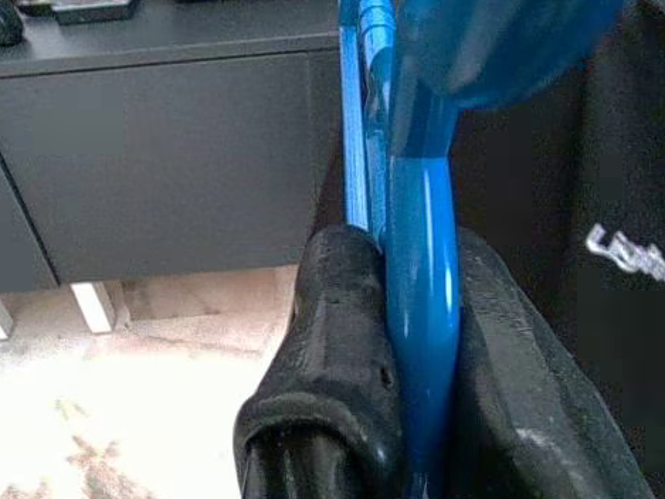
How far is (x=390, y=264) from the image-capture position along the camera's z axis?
0.067 m

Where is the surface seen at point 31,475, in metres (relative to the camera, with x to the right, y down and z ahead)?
(-0.456, 0.342, 0.865)

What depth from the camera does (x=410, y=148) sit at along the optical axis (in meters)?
0.064

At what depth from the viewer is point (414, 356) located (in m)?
0.065

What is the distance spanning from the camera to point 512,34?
0.052 meters

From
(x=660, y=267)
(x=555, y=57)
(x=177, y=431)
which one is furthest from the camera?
(x=177, y=431)

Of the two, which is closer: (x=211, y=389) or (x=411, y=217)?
(x=411, y=217)

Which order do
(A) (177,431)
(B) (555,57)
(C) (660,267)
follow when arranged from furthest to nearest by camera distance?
(A) (177,431) → (C) (660,267) → (B) (555,57)

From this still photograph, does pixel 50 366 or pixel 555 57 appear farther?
pixel 50 366

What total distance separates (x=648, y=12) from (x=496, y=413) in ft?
0.756

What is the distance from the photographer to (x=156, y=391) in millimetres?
968

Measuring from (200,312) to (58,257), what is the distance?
330mm

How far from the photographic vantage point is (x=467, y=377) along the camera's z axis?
0.063 m

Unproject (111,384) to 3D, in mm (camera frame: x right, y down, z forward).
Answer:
(-381, 232, 979)

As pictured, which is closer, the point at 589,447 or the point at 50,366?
the point at 589,447

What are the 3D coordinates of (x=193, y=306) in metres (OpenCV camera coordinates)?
(-0.265, 0.108, 1.085)

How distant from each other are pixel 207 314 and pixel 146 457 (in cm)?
28.4

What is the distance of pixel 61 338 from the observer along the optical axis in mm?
1047

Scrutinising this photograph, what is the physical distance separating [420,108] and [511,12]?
0.59 inches

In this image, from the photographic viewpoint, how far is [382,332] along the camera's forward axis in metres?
0.066

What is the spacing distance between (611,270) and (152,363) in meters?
0.875

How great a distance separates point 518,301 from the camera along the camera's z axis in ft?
0.233
